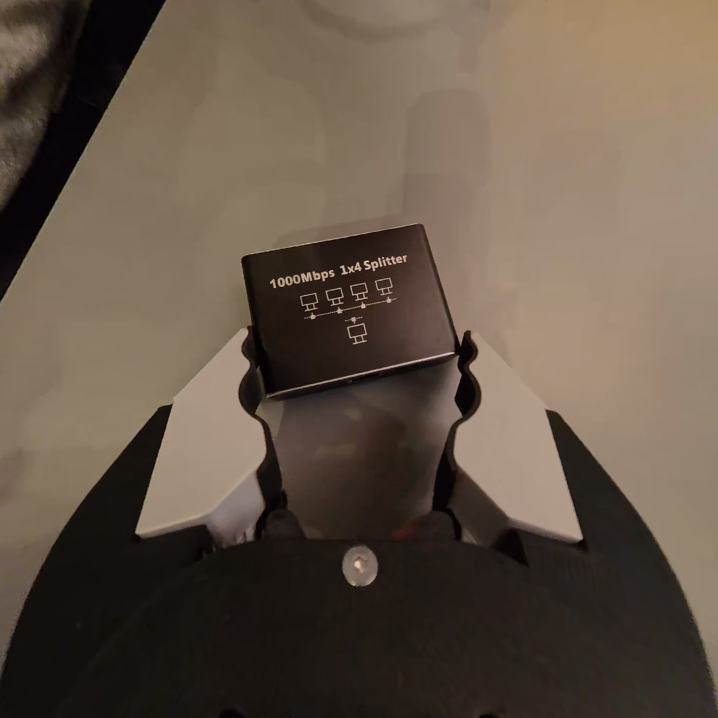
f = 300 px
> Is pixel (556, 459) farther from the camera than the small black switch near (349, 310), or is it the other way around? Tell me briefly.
The small black switch near (349, 310), by depth.
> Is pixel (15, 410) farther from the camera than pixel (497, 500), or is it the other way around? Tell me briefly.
Pixel (15, 410), by depth.
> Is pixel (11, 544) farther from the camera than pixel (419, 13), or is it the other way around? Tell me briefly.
Pixel (419, 13), by depth.
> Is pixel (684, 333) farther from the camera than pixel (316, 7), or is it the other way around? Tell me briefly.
Pixel (316, 7), by depth.
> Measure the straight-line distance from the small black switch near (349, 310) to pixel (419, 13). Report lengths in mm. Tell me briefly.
Around 224 mm, point to point.
